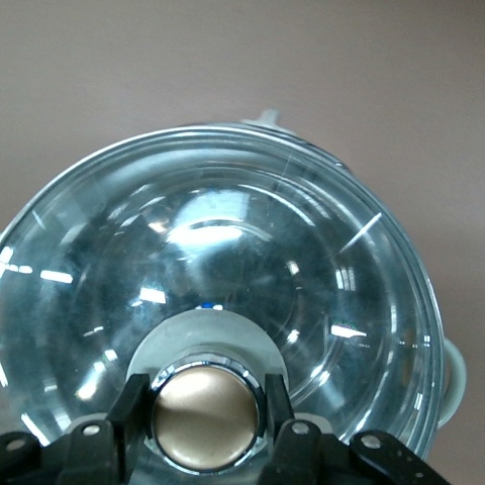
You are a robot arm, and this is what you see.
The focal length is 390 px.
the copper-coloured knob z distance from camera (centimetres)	14.1
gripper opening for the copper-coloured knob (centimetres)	3.9
